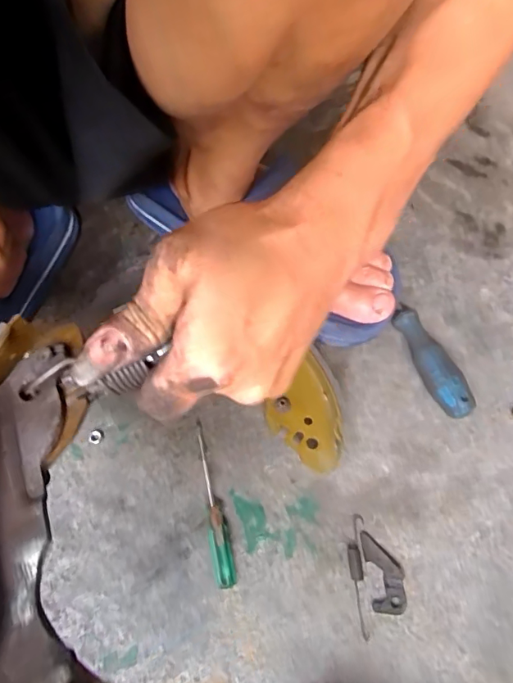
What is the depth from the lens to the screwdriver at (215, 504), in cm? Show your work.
Edge pixels: (197, 420), (228, 588)
Actual size parallel to the image plane: about 12.6 cm
Size in pixels = sqrt((228 - 197)^2 + (588 - 420)^2) = 171 px
Focal length: about 490 px
Distance from the camera = focal length * actual size / size in pixels = 490 * 12.6 / 171 = 36.1 cm
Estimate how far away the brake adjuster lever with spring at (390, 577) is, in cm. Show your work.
Edge pixels: (355, 514), (367, 640)
Actual size parallel to the image plane: about 8.9 cm
Size in pixels = sqrt((367 - 355)^2 + (640 - 514)^2) = 127 px
Distance from the camera = focal length * actual size / size in pixels = 490 * 8.9 / 127 = 34.3 cm
